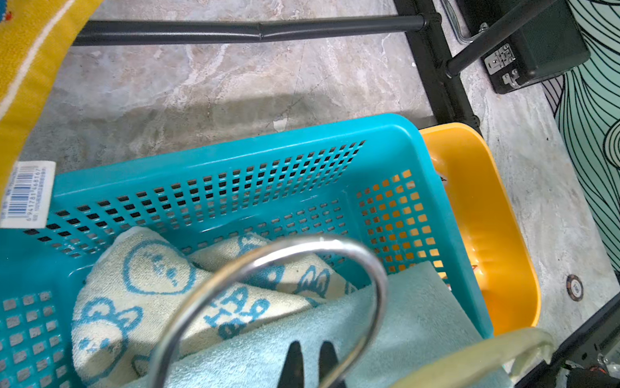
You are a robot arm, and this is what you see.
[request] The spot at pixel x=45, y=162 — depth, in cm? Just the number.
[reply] 14.7
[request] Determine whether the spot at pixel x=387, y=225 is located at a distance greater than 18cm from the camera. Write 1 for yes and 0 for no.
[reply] 1
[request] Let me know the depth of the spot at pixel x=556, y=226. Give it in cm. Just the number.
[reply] 46.7
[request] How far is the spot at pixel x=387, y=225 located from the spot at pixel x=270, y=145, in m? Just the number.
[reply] 0.159
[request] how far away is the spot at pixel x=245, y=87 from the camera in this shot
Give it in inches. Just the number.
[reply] 12.2
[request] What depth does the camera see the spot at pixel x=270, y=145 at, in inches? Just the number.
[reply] 7.7
